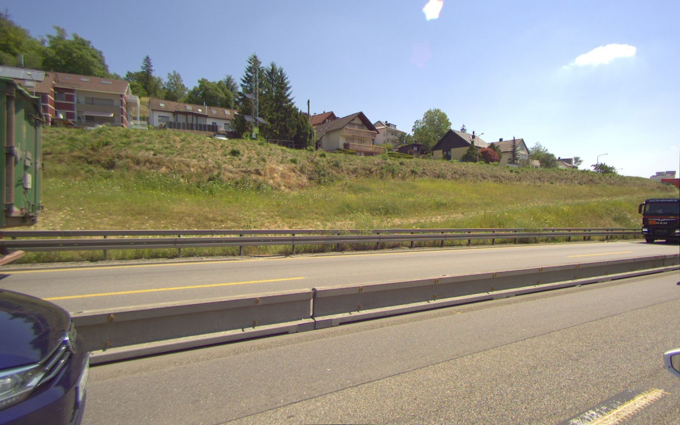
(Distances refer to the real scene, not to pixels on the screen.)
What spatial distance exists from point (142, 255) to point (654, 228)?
31607mm

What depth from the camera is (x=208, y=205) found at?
23569 mm

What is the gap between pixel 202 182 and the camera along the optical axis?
29248 millimetres

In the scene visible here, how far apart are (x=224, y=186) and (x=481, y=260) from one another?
78.0 ft

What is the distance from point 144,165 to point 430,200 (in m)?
26.5

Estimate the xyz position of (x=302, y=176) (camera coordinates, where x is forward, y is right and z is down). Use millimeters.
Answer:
(38364, -4358, -4063)

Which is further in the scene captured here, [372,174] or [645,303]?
[372,174]

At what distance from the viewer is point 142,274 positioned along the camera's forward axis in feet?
25.8

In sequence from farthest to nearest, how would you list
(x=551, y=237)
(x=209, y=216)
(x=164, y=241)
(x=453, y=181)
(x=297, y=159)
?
1. (x=453, y=181)
2. (x=297, y=159)
3. (x=551, y=237)
4. (x=209, y=216)
5. (x=164, y=241)

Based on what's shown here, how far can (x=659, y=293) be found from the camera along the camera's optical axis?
699 centimetres

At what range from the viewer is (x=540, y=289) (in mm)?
7175

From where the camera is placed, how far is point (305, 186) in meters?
36.7

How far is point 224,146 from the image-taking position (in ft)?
120

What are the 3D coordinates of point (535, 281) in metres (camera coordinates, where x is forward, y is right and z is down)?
(7.30, 4.04, 1.34)

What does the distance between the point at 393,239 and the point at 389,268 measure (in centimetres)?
645

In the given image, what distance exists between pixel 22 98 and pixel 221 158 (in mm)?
29087

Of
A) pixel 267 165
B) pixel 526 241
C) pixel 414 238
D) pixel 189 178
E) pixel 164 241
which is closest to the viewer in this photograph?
pixel 164 241

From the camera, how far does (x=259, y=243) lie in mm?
13500

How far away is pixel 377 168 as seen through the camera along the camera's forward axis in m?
48.0

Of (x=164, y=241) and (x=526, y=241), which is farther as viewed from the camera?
(x=526, y=241)

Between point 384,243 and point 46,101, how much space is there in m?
12.2

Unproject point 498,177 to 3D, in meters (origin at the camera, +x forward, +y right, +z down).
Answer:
(57.84, 25.82, -5.93)

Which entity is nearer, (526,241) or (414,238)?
(414,238)
